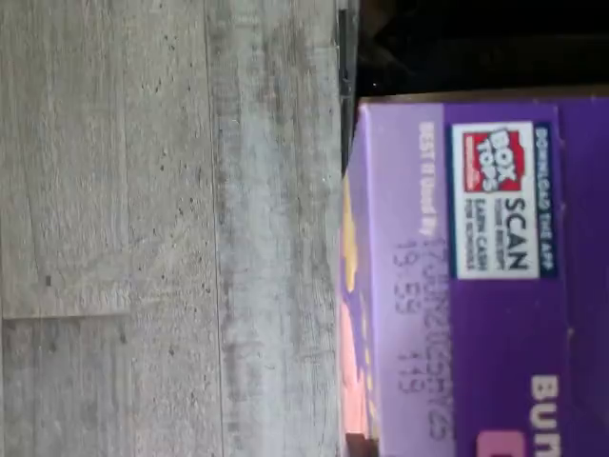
Q: Checking: how far is the spot at pixel [88, 144] from my camera right now? Tell me briefly.
A: It's about 380 millimeters away.
Q: Let me know the depth of the spot at pixel [23, 268]. Tell me briefly.
A: Estimated at 378 millimeters.
Q: How far from the camera would you say the spot at pixel [221, 360] is? Tell me briefly.
A: That's 370 millimeters.
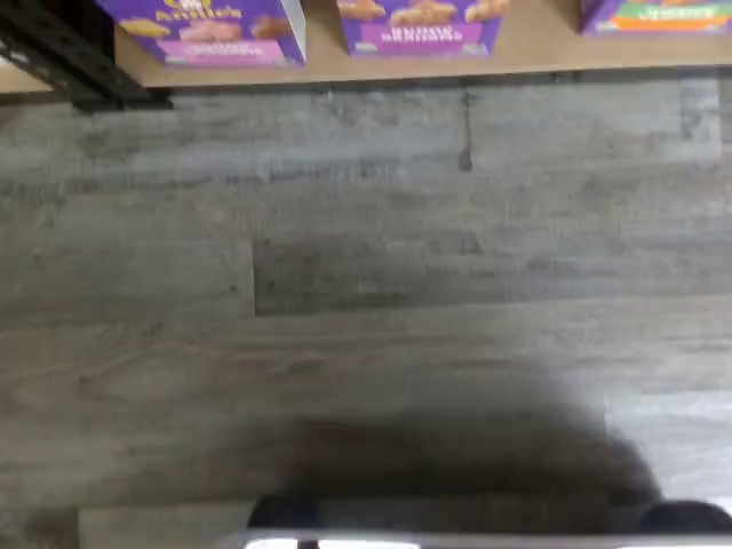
Q: Checking: how far is the spot at pixel [693, 217] from my camera right now? Tell me briefly.
A: It's about 732 millimeters away.
Q: Let me know the depth of the spot at pixel [291, 275]. Tell me briefly.
A: Estimated at 748 millimeters.
Q: How far from the camera would you say the spot at pixel [191, 28] is? Tell me briefly.
A: That's 566 millimeters.
